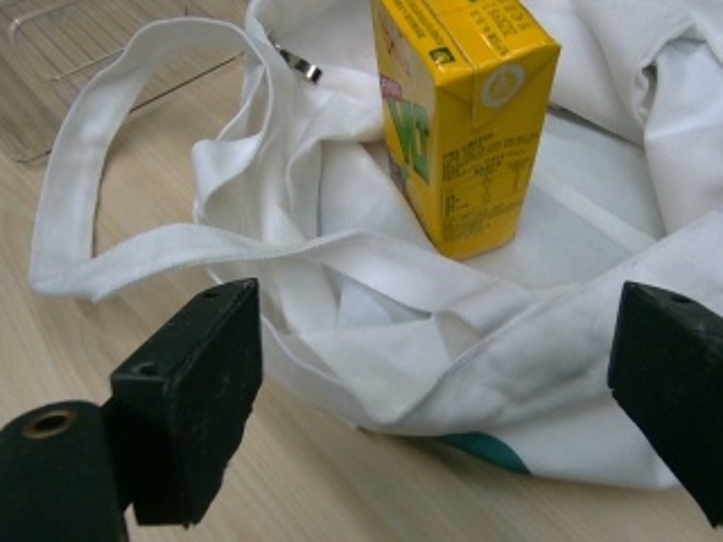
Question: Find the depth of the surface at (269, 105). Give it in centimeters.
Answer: 20.3 centimeters

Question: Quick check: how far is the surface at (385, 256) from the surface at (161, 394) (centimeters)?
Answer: 13.2 centimeters

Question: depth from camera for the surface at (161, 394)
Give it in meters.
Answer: 0.065 meters

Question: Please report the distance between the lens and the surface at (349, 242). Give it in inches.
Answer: 7.4 inches

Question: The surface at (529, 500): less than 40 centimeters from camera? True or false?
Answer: True

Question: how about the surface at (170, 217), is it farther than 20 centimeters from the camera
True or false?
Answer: True

